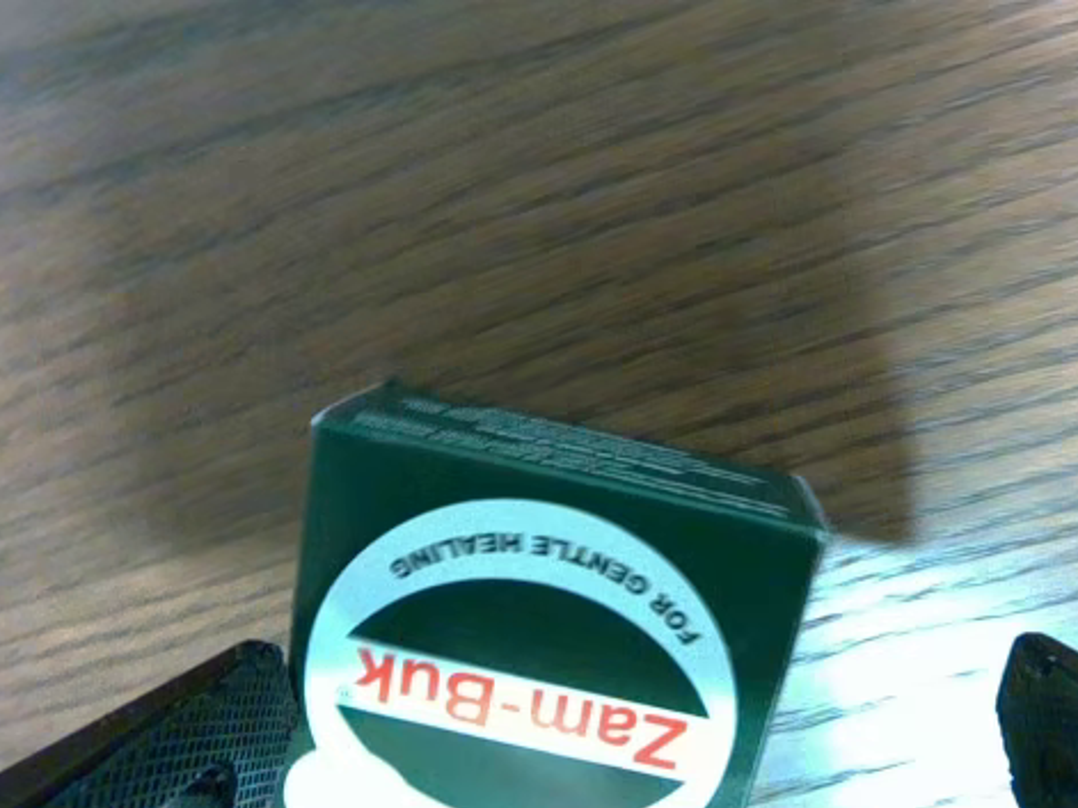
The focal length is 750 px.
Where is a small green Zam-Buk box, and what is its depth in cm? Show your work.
Pixel: (555, 575)
Edges: (295, 597), (791, 652)
Size in the image = √((791 − 295)² + (652 − 597)²) = 499 px
True size ≈ 6.2 cm
Depth = focal length × true size ÷ size in the image = 750 × 6.2 ÷ 499 = 9.3 cm
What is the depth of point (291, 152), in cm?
10.9
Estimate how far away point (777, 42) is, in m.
0.102
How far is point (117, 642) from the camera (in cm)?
12.8
